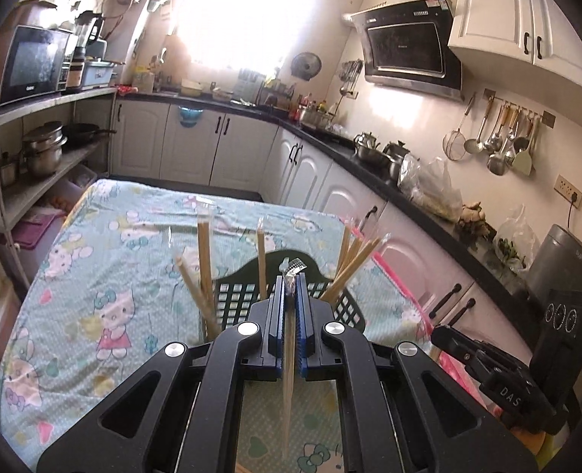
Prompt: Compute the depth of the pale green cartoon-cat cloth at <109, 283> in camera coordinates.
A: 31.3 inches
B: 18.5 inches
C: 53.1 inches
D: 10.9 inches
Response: D

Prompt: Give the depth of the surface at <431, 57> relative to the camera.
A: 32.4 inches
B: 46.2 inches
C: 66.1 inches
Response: A

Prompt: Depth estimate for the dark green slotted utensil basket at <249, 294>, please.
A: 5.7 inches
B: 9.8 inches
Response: B

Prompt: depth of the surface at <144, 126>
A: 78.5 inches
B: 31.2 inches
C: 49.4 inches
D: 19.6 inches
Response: C

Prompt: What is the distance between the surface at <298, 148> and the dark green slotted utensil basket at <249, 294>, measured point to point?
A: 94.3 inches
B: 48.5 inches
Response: B

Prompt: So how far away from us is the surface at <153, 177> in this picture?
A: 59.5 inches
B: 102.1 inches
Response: A

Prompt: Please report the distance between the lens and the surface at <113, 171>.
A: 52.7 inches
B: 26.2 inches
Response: A

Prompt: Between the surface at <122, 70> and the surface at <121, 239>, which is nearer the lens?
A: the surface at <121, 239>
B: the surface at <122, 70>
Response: A

